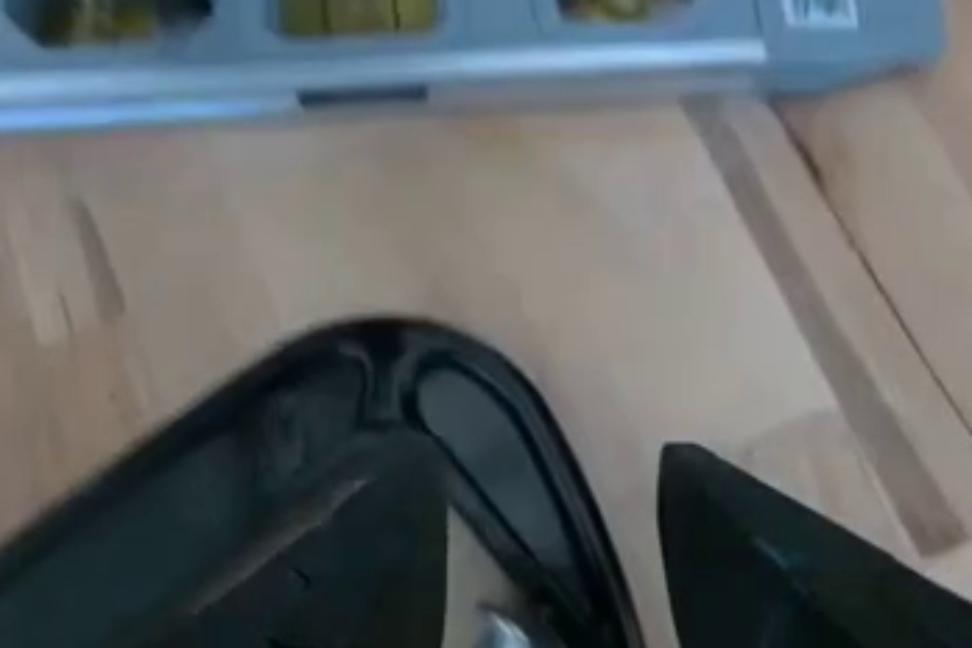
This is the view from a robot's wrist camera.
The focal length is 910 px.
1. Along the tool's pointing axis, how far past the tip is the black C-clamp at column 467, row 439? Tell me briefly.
Around 37 mm forward.
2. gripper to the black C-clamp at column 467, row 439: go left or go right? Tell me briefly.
I'm going with left.
